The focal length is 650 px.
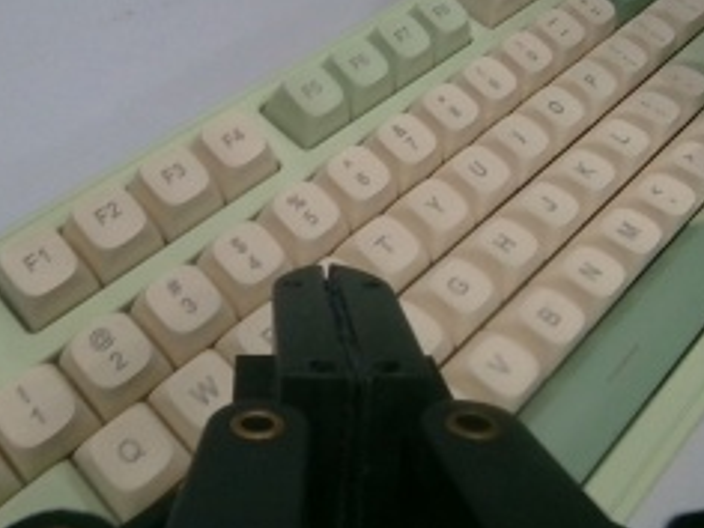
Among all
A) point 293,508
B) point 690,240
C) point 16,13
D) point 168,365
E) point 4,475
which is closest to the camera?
point 293,508

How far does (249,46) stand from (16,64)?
0.281ft

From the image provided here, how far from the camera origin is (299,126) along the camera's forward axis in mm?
176

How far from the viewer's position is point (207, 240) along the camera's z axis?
0.154 m

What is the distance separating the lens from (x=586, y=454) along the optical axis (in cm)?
14.1

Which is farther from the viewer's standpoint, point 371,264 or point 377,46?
point 377,46

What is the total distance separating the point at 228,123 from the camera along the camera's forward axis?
0.539ft

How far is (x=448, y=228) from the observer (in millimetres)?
167

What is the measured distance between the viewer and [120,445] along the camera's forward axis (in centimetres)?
12.0

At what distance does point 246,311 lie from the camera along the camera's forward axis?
14.5 centimetres

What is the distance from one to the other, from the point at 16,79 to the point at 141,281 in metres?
0.122

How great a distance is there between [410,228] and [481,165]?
0.029m

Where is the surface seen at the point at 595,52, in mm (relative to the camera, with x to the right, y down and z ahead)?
(75, -67, 219)

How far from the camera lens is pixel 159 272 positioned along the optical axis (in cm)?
14.7

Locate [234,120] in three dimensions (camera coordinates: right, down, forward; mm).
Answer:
(-31, -37, 165)

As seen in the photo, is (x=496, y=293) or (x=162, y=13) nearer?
(x=496, y=293)

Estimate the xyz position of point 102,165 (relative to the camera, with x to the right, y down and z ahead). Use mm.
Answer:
(-80, -32, 200)

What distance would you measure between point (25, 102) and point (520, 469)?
0.685 ft

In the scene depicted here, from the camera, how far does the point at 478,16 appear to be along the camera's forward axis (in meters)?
0.223

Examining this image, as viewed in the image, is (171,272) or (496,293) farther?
(496,293)

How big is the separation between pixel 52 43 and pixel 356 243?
15.4 centimetres

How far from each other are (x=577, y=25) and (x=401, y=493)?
0.188 metres

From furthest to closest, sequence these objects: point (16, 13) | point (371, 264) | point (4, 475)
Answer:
point (16, 13), point (371, 264), point (4, 475)
